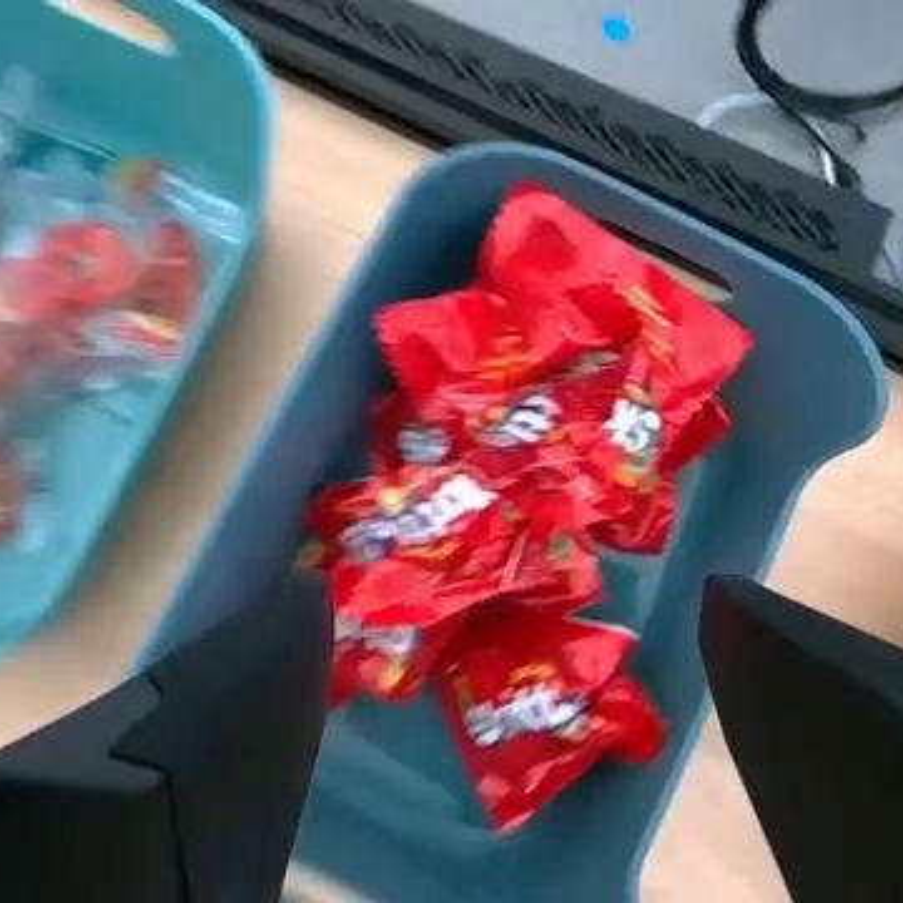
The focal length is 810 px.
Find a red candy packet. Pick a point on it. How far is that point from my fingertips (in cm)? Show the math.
Where the fingertips would meet: pixel (521, 595), depth: about 10.9 cm
Red candy packet: pixel (545, 706), depth: about 23.2 cm
Ahead = object depth - fingertip depth = 23.2 - 10.9 = 12.3 cm
Right of the fingertips: about 1.9 cm
Down from the fingertips: about 5.3 cm
Distance = sqrt(ahead^2 + right^2 + down^2) = sqrt(12.3^2 + 1.9^2 + 5.3^2) = 13.5 cm
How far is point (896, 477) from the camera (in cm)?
29.3
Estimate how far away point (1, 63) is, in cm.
27.3
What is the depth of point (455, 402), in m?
0.225
